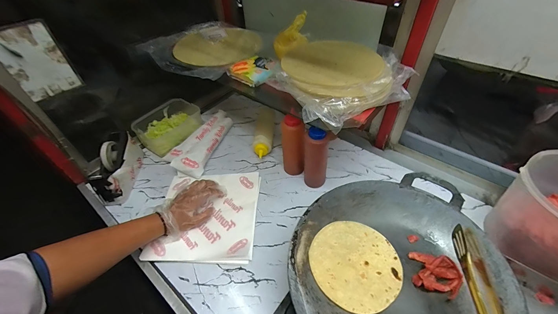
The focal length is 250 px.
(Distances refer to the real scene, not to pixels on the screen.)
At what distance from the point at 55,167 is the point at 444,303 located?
90.4 cm

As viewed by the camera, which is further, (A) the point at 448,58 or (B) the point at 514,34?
(A) the point at 448,58

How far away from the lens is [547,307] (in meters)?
0.432

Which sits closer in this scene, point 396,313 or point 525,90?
point 396,313

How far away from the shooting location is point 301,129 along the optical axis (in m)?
0.589

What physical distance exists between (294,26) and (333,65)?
0.175 m

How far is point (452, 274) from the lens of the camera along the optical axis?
0.387 m

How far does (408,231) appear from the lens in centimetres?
44.7

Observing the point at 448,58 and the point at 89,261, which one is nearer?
the point at 89,261

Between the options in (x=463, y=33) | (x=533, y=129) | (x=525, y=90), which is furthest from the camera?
(x=525, y=90)

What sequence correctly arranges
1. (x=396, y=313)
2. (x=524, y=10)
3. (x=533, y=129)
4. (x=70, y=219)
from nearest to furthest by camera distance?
(x=396, y=313) → (x=524, y=10) → (x=70, y=219) → (x=533, y=129)

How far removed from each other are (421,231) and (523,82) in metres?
1.205

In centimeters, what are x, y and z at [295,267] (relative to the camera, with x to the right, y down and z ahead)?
(2.7, 18.0, 40.4)

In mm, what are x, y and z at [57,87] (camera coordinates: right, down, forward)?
(-515, -162, 574)

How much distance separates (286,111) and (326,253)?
31.8 cm

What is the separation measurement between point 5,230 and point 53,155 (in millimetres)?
252

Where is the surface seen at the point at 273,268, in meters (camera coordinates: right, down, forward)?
(-0.012, 0.244, 0.540)

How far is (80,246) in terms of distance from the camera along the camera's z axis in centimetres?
43.5

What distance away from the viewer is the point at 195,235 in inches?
23.52

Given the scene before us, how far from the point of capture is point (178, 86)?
104.8 centimetres

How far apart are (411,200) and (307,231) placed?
0.695 ft

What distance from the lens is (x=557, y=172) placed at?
0.531 m

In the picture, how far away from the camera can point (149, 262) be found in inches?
21.81
